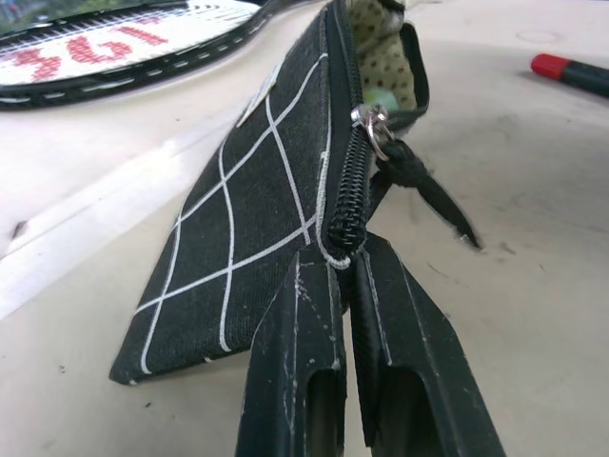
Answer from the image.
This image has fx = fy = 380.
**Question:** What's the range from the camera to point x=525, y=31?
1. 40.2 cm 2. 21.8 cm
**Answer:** 1. 40.2 cm

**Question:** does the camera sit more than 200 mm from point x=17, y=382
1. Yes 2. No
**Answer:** 2. No

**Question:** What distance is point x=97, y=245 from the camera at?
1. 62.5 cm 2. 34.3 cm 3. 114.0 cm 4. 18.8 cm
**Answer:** 4. 18.8 cm

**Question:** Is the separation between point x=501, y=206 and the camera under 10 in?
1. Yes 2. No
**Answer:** 1. Yes

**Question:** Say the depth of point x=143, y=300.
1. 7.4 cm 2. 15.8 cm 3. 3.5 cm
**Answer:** 2. 15.8 cm

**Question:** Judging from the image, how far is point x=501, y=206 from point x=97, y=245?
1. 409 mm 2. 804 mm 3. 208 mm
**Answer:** 3. 208 mm

